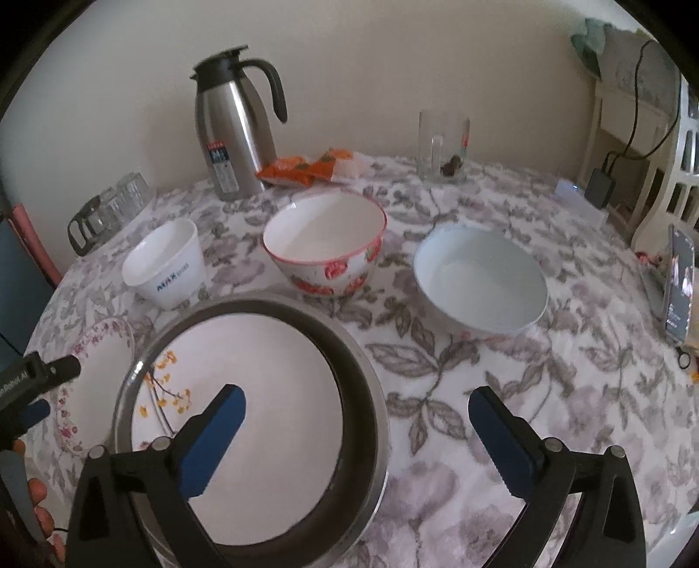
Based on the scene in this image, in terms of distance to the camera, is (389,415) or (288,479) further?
(389,415)

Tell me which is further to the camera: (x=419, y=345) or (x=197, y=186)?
(x=197, y=186)

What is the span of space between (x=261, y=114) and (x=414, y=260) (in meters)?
0.374

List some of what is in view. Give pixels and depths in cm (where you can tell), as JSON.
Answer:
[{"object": "round counter", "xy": [503, 393]}, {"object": "dark metal-rimmed pan", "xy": [363, 393], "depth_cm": 16.5}, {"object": "plain pale-blue bowl", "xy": [481, 280], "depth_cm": 23.0}, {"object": "black handle", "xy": [277, 90], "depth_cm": 29.5}, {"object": "yellow flower sprig", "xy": [163, 395], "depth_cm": 18.0}, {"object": "clear glass mug", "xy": [441, 147]}]

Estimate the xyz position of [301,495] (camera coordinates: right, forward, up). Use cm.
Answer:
(-3.5, 14.3, -12.3)

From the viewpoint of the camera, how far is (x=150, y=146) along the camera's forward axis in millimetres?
444

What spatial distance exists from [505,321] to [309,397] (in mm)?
172

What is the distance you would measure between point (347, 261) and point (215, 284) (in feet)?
0.567

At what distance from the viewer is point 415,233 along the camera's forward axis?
1.010 feet

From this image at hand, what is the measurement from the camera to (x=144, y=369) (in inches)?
7.21

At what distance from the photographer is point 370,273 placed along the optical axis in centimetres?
25.9

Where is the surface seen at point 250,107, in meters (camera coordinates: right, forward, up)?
(-0.167, 0.318, 0.322)

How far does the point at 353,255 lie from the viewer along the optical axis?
0.203 metres

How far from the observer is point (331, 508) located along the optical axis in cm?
12.2

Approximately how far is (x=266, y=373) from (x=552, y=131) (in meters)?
0.714

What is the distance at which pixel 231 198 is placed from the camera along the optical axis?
1.349 ft

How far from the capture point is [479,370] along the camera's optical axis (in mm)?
197
